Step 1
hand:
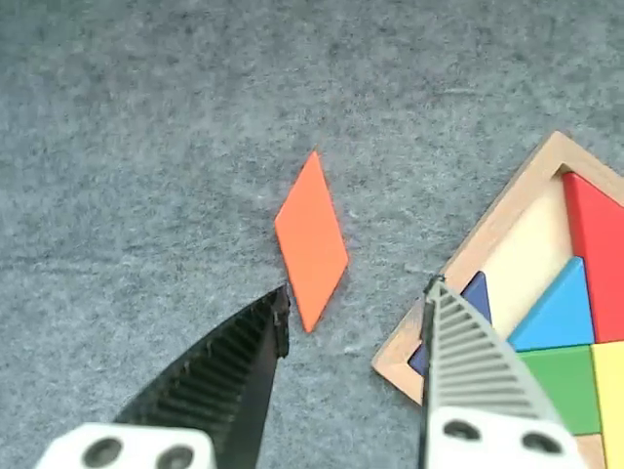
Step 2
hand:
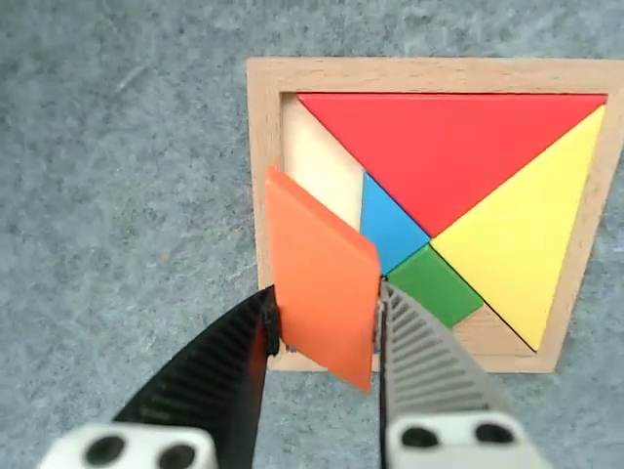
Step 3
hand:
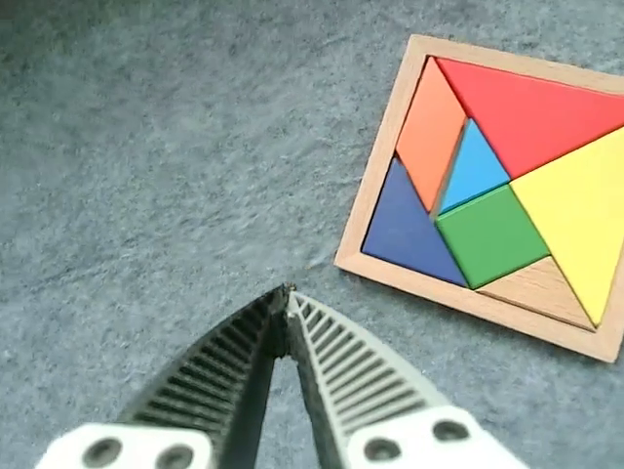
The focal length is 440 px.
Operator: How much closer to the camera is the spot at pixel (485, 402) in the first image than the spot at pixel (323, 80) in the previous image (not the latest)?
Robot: 0.055 metres
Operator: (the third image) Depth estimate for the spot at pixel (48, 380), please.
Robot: about 0.237 metres
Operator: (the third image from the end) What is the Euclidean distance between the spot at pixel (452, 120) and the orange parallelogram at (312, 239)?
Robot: about 0.079 metres
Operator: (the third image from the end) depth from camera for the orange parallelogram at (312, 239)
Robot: about 0.180 metres
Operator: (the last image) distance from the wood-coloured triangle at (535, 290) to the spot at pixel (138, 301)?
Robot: about 0.191 metres
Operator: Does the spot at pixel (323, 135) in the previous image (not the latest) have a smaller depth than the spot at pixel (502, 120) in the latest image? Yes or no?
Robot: yes
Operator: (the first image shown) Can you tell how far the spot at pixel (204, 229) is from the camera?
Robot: about 0.194 metres
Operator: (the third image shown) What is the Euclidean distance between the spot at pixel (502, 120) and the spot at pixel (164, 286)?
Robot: about 0.183 metres
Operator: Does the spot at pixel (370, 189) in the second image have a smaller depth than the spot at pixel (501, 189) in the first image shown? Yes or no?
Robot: yes
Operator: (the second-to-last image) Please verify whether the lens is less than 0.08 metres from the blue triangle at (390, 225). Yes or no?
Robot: no
